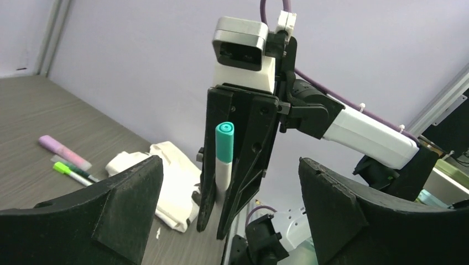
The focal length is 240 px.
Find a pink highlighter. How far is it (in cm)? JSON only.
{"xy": [47, 142], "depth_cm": 50.4}
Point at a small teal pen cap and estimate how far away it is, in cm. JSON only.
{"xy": [225, 128], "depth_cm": 15.9}
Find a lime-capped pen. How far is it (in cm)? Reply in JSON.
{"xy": [59, 167], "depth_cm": 47.8}
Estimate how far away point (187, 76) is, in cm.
70.2
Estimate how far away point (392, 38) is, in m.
0.60
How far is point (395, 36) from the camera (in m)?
0.60
